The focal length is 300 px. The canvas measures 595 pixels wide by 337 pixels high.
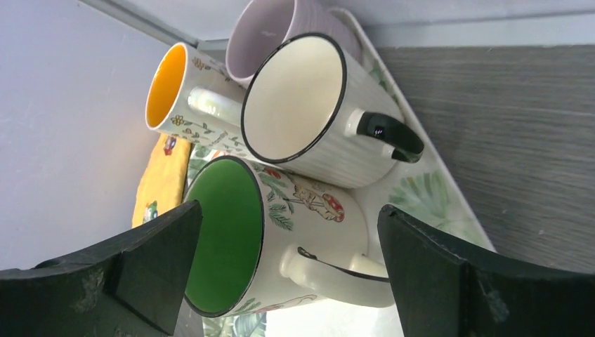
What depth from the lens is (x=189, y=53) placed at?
263 mm

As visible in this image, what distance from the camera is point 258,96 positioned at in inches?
8.67

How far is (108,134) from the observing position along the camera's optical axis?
0.557m

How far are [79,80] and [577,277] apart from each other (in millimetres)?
639

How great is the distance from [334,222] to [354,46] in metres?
0.160

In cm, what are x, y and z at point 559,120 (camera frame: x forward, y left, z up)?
(18.1, -15.6, 2.9)

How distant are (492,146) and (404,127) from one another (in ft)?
0.278

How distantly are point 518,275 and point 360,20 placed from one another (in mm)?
286

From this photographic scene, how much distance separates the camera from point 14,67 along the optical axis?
1.476 feet

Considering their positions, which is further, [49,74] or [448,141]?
[49,74]

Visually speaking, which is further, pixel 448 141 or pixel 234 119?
pixel 234 119

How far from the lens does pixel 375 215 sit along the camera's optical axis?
0.783ft

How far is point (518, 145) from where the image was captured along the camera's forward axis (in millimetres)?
192

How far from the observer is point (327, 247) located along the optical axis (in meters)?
0.192

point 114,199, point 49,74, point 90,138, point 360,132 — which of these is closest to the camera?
point 360,132

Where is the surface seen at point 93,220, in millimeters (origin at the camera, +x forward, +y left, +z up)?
(580, 397, -100)

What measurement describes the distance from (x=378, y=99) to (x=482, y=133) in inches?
3.29

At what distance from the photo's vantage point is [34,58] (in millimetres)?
461

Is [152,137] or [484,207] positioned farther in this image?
[152,137]

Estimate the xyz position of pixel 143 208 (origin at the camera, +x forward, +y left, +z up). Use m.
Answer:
(0.551, 0.282, -0.073)

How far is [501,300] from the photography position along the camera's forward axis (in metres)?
0.061

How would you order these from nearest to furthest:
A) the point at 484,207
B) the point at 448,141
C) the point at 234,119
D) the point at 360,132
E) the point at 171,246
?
the point at 171,246, the point at 360,132, the point at 484,207, the point at 448,141, the point at 234,119

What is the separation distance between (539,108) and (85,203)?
0.674 meters
